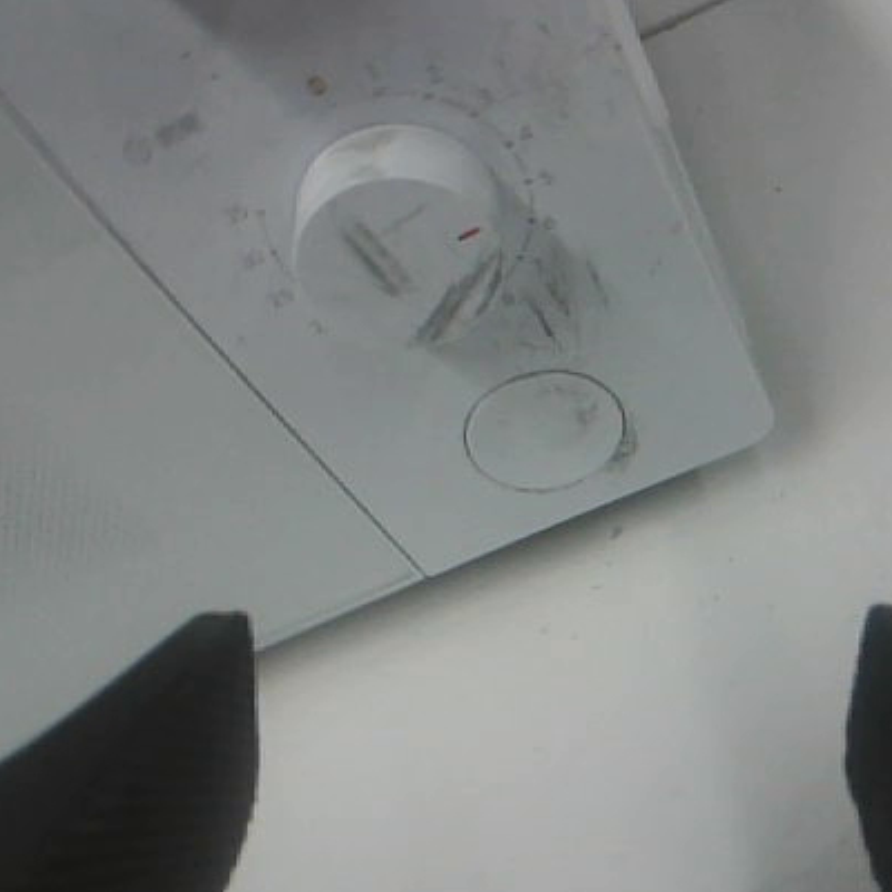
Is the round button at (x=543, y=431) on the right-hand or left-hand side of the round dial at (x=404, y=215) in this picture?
right
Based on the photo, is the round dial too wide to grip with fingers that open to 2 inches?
No
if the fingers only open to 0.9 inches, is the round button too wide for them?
Yes
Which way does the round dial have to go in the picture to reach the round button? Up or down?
down
